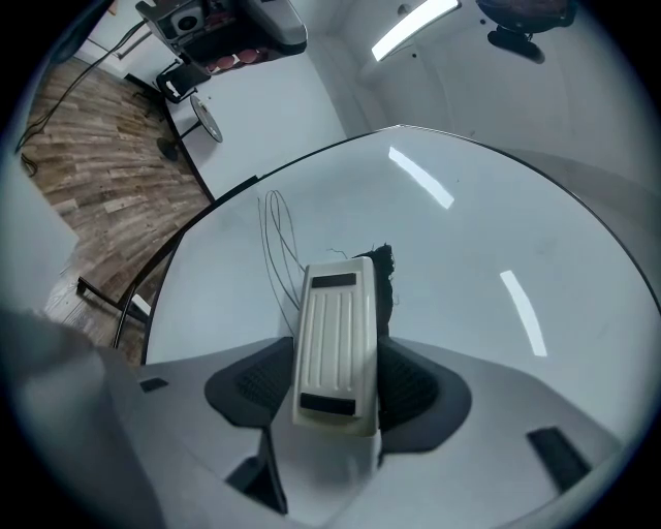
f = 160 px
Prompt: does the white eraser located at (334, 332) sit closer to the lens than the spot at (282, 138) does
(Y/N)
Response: Y

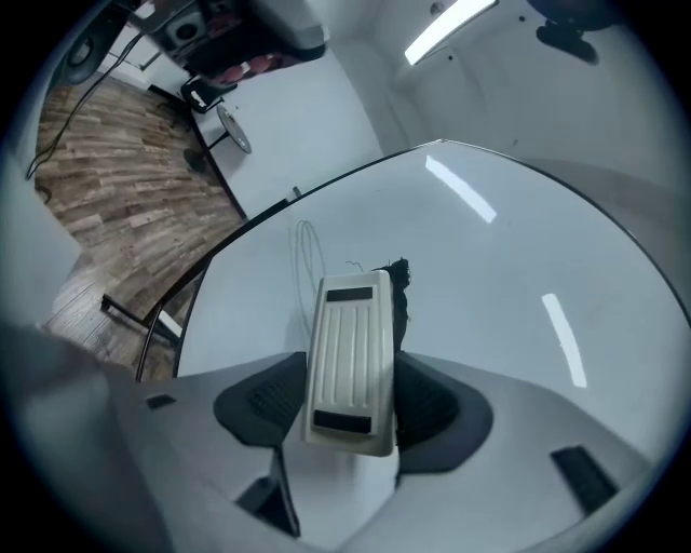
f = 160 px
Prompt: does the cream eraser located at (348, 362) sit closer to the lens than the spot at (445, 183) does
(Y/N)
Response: Y

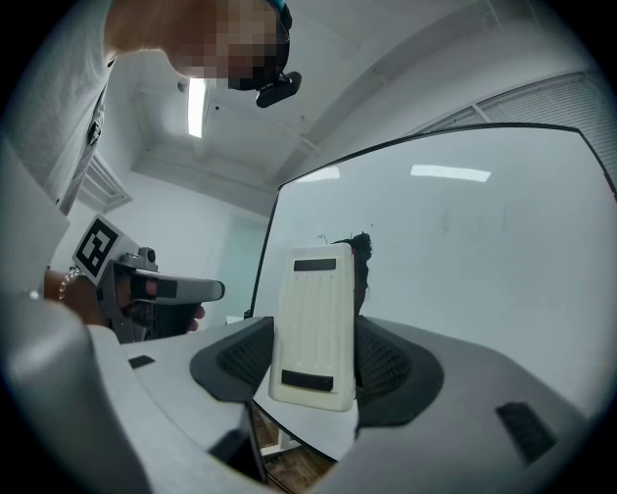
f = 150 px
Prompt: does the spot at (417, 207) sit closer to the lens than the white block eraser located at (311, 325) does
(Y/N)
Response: N

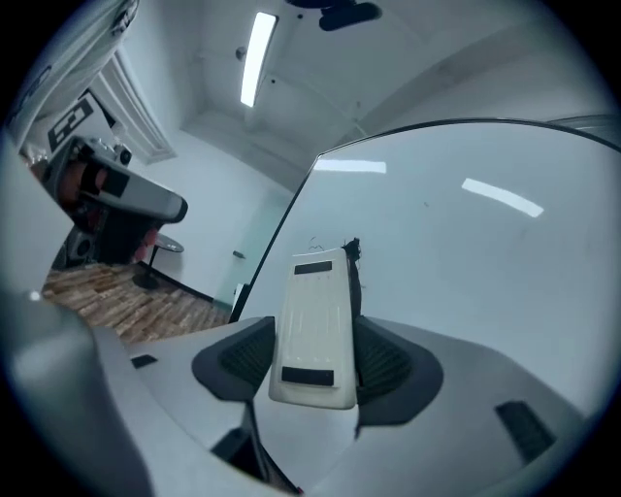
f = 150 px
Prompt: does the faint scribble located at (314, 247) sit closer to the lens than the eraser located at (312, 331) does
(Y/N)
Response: N

